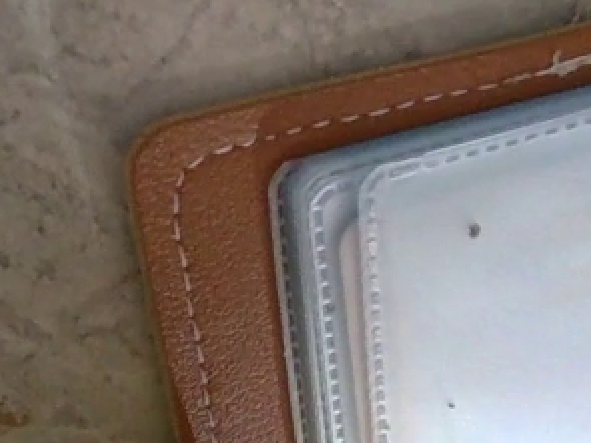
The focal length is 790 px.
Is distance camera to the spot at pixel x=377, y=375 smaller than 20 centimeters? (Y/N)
Y

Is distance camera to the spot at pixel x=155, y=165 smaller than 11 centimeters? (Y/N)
Y

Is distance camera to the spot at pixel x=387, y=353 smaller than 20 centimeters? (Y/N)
Y

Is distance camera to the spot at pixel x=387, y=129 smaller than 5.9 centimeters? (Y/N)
N

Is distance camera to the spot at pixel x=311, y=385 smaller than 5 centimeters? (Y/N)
N

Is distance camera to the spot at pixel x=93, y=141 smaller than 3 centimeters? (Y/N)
N

